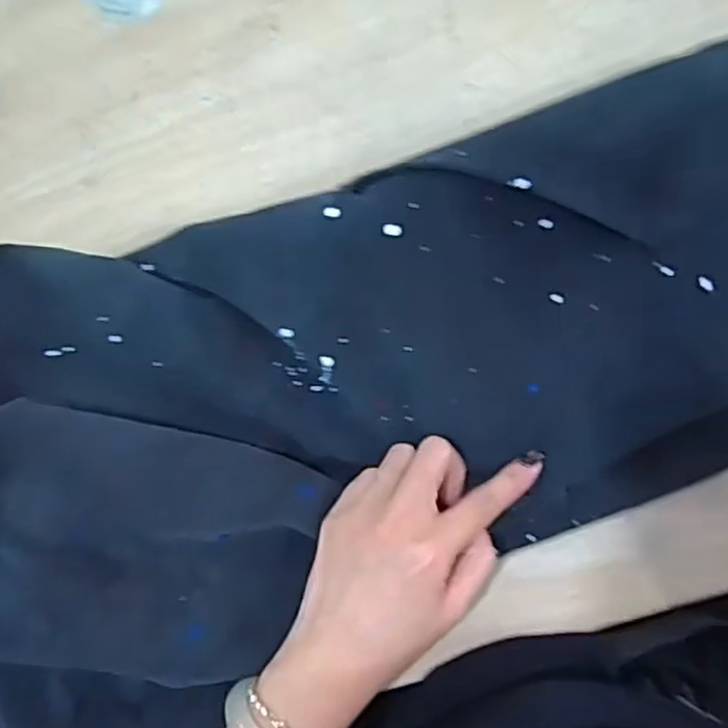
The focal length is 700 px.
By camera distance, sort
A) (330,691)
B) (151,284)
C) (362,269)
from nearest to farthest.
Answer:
(330,691) → (362,269) → (151,284)

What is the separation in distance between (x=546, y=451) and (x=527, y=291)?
0.088m

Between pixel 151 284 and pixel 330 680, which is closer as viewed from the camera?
pixel 330 680

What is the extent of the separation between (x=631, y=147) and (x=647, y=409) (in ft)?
0.455

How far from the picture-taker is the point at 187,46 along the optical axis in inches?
18.39

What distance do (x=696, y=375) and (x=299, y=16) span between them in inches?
12.93

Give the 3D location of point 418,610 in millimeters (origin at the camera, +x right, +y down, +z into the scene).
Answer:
(26, 120, 338)

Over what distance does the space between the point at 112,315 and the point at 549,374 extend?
25.1cm

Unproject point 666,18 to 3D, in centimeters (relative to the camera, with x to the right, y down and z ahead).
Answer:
(17.7, -20.3, 41.9)

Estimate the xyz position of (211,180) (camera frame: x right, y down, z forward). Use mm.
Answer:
(-100, -120, 458)

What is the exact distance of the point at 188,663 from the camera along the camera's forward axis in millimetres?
383

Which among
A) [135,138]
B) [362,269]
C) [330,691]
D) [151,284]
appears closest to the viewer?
[330,691]

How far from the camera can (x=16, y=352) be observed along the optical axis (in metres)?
0.408

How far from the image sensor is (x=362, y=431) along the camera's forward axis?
15.64 inches

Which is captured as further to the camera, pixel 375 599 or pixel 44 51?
pixel 44 51

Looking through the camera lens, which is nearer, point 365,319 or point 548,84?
point 365,319

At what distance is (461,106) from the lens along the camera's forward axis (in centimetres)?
43.5

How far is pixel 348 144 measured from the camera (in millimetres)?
444

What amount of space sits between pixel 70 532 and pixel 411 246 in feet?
0.774

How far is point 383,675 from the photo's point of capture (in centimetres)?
33.8

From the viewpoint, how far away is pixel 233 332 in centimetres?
40.5

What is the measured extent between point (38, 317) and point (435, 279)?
23.5 cm

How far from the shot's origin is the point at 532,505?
15.40 inches
